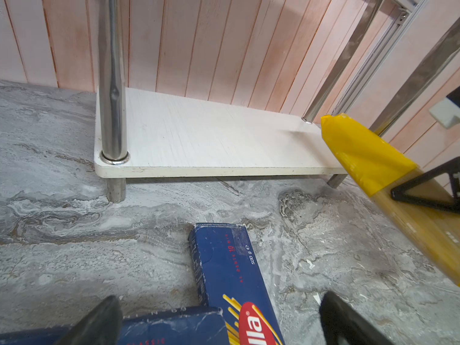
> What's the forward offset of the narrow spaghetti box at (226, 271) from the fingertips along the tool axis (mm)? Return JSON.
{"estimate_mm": 91}
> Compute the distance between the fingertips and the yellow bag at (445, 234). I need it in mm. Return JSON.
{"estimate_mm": 322}
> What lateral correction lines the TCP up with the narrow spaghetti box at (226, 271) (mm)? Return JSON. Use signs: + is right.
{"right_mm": 9}
